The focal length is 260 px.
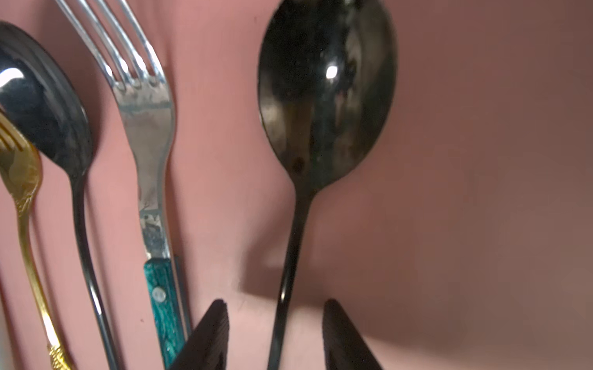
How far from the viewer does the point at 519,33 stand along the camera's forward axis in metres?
0.074

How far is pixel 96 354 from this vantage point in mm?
133

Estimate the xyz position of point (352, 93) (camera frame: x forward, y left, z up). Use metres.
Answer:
(0.073, -0.015, 0.024)

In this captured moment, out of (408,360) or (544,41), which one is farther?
(408,360)

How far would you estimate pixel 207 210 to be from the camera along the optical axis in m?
0.103

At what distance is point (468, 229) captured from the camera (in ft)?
0.291

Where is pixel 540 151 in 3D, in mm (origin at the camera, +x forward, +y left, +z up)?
(81, -68, 9)

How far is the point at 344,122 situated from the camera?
76 mm

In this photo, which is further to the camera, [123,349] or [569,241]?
[123,349]

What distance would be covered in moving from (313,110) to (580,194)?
7.8cm

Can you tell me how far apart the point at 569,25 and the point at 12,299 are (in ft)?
0.837

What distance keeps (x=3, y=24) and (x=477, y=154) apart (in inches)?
6.22

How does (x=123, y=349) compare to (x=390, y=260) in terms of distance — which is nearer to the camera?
(x=390, y=260)

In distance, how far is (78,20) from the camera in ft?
0.305

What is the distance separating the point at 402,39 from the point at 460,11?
16mm

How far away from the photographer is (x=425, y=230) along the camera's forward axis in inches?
3.58

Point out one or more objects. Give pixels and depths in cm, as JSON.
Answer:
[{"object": "black spoon", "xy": [325, 73], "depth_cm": 7.2}, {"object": "teal-handled fork", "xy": [145, 115], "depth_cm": 9.6}, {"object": "pink tray", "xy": [507, 134], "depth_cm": 8.1}]

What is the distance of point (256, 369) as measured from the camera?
0.117 m
